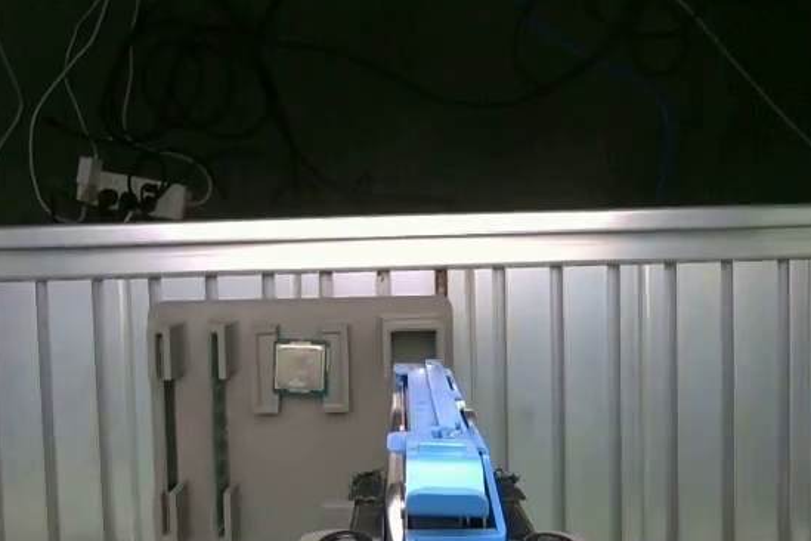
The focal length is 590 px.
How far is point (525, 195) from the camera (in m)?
1.209
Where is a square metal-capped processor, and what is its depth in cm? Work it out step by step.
Pixel: (302, 359)
Edge pixels: (300, 393), (302, 340)
Apparent size = √((302 − 300)² + (393 − 340)²) = 53 px
Physical size ≈ 3.5 cm
Distance from the camera = focal length × physical size / apparent size = 590 × 3.5 / 53 = 39.0 cm
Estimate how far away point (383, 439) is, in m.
0.395
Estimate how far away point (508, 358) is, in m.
0.402
